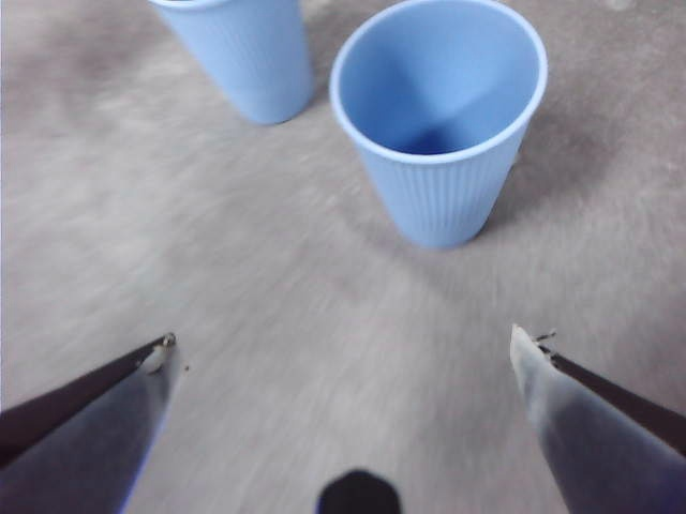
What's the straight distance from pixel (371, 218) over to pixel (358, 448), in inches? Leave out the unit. 5.0
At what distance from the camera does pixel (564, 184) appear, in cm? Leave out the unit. 27.0
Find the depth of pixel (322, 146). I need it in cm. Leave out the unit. 31.4
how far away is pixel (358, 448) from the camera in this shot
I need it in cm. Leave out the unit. 23.5
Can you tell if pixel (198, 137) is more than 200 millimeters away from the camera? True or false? True
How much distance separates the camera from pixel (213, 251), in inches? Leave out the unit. 11.7
